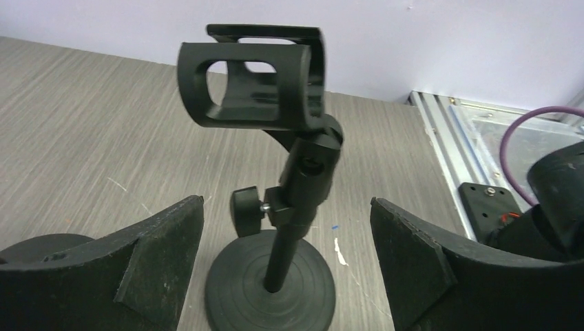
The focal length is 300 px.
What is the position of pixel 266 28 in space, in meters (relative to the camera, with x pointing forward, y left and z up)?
(0.112, 0.010, 0.052)

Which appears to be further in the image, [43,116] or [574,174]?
[43,116]

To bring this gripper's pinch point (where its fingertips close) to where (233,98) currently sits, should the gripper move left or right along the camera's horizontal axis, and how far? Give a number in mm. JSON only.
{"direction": "left", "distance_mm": 19}

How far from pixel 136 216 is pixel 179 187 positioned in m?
0.05

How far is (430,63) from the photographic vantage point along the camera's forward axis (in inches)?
19.31

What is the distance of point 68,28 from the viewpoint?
462mm

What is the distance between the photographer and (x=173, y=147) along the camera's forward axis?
354 mm

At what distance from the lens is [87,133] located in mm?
346

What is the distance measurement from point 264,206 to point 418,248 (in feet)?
0.25

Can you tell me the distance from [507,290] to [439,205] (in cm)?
33.6

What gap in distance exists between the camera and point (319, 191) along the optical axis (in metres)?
0.14

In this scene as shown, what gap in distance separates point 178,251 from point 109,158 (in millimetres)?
268

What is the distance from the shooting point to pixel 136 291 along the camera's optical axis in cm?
8.4

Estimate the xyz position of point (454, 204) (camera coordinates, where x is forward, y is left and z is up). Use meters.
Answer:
(0.365, -0.201, -0.046)

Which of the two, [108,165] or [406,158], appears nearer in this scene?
[108,165]

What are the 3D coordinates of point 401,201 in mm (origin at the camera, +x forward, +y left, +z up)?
(355, -132, -41)

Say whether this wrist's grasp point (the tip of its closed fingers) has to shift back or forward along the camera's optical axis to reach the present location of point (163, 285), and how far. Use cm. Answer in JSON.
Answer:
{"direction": "back", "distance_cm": 4.8}

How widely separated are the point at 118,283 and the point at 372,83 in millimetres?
515

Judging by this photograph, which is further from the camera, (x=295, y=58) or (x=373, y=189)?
(x=373, y=189)

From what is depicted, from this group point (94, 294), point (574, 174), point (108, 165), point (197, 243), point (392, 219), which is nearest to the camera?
point (94, 294)

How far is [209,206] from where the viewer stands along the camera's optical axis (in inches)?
12.14

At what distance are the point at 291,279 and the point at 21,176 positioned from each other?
28.8cm

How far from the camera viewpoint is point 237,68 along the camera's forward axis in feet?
0.36

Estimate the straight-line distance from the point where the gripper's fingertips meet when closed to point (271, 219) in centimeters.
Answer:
1.2

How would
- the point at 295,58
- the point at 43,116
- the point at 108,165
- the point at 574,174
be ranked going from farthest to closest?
the point at 43,116 → the point at 108,165 → the point at 574,174 → the point at 295,58

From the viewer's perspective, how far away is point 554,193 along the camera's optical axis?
24.0 centimetres

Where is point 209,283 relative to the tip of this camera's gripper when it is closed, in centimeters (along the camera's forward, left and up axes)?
(9.6, 6.6, -7.8)
